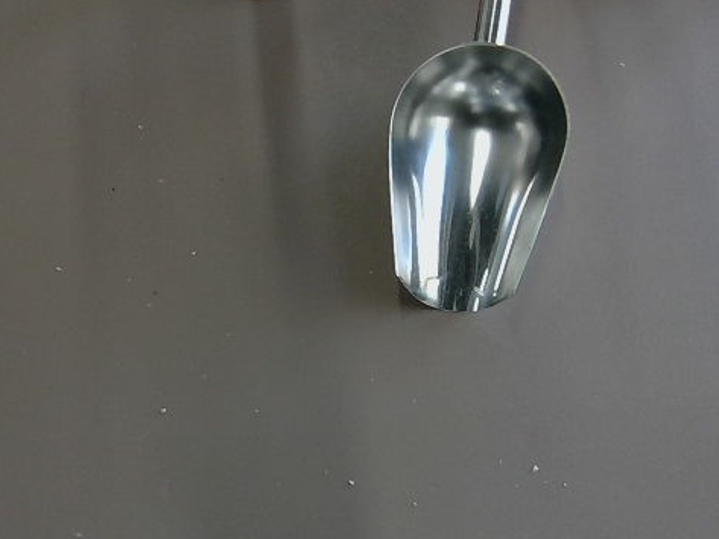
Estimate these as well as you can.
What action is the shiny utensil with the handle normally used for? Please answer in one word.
Scooping
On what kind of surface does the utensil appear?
A plain grey surface with small specks.
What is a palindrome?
A palindrome is a word or phrase that reads the same forwards and backwards.
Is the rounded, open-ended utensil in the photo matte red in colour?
No, it is shiny silver.
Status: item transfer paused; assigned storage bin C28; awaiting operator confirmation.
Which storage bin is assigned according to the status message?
Storage bin C28.
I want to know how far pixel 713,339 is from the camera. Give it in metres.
Around 0.399 m.
